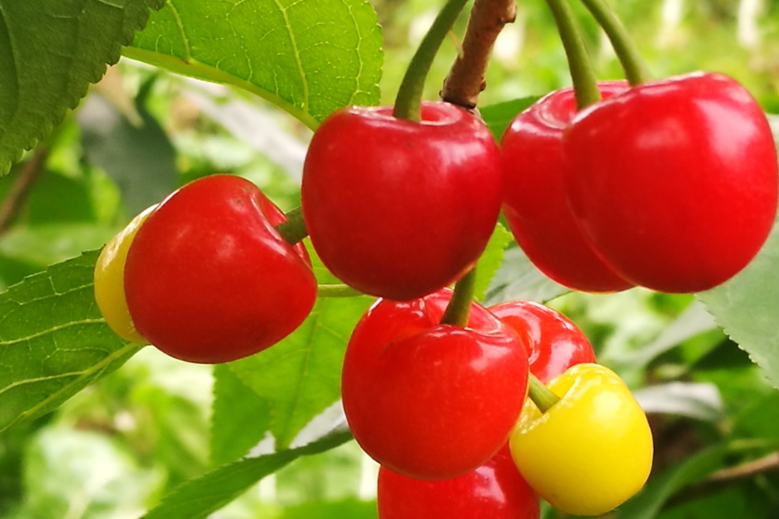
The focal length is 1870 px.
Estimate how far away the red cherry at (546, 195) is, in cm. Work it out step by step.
Edge pixels: (541, 97), (600, 293)
Physical span ~ 2.0 cm
Span in the image = sqrt((600 - 541)**2 + (293 - 97)**2) = 205 px
Depth = focal length * physical span / span in the image = 1870 * 2.0 / 205 = 18.2 cm
